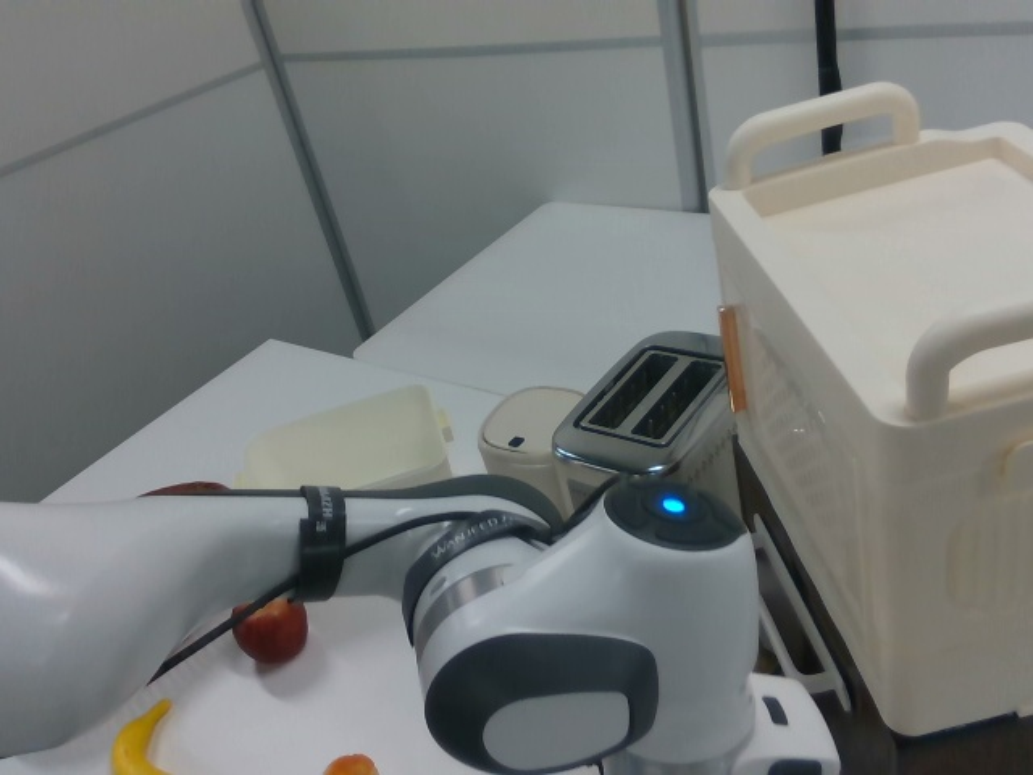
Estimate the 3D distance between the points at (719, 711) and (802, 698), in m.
0.096
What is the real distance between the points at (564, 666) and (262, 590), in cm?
18.1
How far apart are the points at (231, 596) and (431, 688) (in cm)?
12.9
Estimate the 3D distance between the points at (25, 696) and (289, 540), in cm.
15.7
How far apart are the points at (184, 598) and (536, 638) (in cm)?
17.0
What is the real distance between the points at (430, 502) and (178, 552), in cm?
14.6
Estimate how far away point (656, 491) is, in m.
0.493
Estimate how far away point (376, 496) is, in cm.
56.2
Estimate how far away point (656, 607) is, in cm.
46.0
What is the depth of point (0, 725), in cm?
39.9
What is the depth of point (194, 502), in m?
0.499
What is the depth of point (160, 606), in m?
0.446
